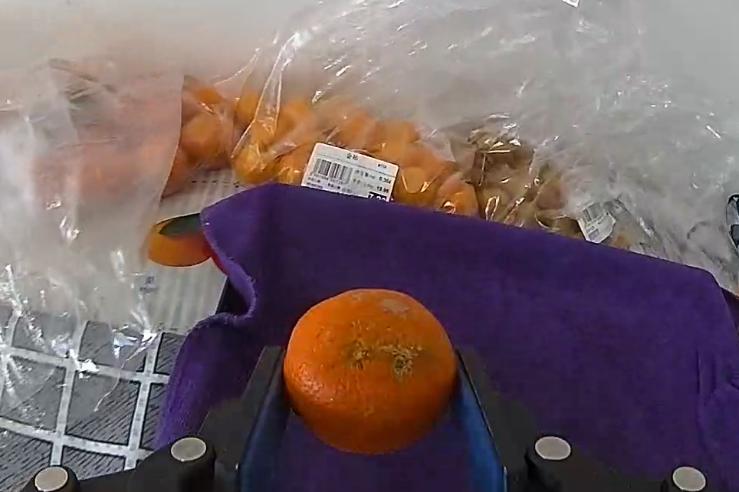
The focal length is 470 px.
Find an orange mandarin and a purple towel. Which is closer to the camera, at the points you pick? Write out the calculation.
Orange mandarin: at (369, 350), depth ≈ 10.1 cm
Purple towel: at (569, 320), depth ≈ 27.5 cm
Comparison: 10.1 < 27.5
Answer: orange mandarin
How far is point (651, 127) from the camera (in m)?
0.32
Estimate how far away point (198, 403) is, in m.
0.17
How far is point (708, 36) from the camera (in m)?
0.33
